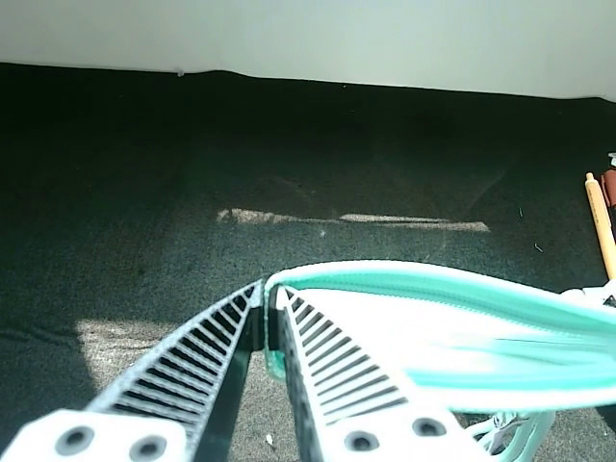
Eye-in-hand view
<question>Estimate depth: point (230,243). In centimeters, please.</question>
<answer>roughly 34.3 centimeters</answer>
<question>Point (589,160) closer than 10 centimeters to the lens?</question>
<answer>no</answer>
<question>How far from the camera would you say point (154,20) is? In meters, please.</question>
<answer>roughly 0.445 meters</answer>
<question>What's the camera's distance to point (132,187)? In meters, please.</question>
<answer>roughly 0.372 meters</answer>
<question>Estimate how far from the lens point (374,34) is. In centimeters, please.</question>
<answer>roughly 43.0 centimeters</answer>
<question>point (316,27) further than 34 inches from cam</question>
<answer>no</answer>
